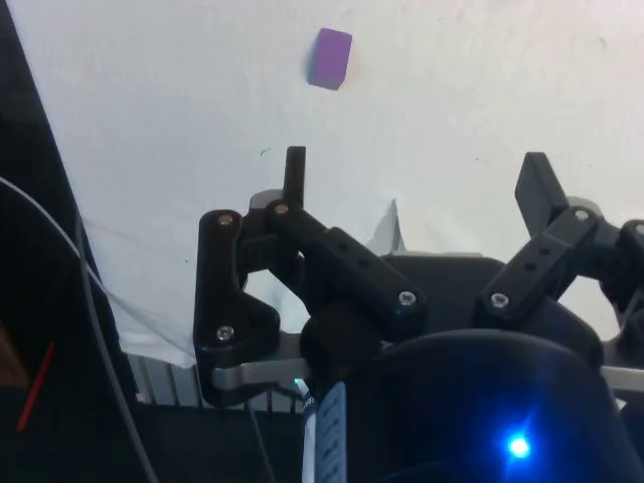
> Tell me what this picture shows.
A black two-fingered robot gripper with a glowing blue light is held open above a white surface with a small purple block on it.
> Which object has the greater depth, the spot at (221,327) or the block at (330,57)?
the block at (330,57)
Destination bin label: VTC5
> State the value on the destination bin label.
The destination bin label is VTC5.
> which one is more distant the spot at (52,296) or the spot at (138,167)
the spot at (52,296)
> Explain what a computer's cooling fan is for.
It moves air through the computer to carry heat away from its parts.
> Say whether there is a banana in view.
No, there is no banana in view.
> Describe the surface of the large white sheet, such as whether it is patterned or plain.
Plain white, with some creases
